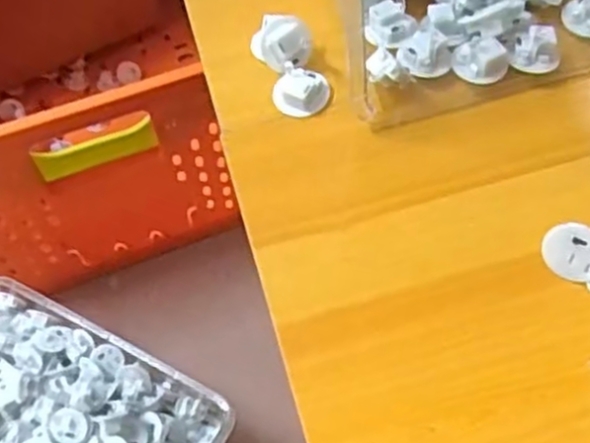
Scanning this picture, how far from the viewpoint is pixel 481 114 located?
448 mm

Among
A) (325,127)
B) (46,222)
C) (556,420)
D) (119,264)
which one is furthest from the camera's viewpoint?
(119,264)

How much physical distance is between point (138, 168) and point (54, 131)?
11.0 cm

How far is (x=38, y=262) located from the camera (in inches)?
35.18

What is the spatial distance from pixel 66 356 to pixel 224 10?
1.403 feet

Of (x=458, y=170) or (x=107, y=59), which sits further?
(x=107, y=59)

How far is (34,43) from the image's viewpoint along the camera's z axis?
3.544 ft

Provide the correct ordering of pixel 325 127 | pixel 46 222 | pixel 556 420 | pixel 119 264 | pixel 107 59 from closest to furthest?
pixel 556 420, pixel 325 127, pixel 46 222, pixel 119 264, pixel 107 59

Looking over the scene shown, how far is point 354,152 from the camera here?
1.447ft

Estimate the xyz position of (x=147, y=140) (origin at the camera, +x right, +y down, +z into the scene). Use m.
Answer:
(-0.154, -0.084, 0.812)

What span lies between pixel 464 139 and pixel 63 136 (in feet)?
1.526

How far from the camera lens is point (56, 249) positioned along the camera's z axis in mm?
891

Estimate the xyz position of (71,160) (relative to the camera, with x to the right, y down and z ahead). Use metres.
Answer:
(-0.225, -0.061, 0.789)

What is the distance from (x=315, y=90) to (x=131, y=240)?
0.541 meters

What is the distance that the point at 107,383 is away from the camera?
0.744 meters

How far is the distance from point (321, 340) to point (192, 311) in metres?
0.609

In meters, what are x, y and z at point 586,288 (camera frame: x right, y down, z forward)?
(0.149, 0.034, 0.387)

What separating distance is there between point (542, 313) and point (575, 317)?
0.054 feet

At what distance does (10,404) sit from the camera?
28.43 inches

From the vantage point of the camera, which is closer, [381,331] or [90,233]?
[381,331]

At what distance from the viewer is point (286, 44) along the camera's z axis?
0.452m

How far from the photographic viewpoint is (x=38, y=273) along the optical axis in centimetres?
90.6

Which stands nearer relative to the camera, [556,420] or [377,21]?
[556,420]
